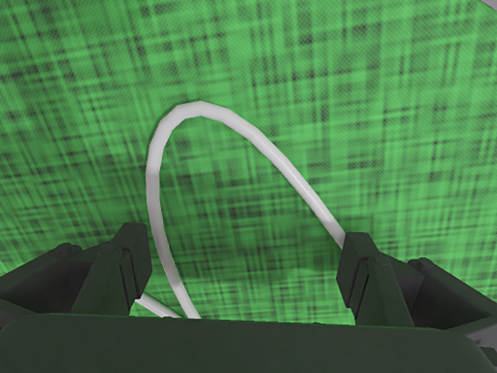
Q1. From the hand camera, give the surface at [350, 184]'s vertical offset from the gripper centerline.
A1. up: 0.029 m

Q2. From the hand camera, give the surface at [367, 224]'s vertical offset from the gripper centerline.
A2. up: 0.011 m

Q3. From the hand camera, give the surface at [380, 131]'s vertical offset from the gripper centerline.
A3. up: 0.050 m

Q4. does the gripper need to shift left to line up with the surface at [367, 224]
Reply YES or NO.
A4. NO

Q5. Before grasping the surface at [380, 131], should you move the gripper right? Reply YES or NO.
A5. YES

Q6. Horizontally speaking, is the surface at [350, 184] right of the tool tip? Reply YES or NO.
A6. YES

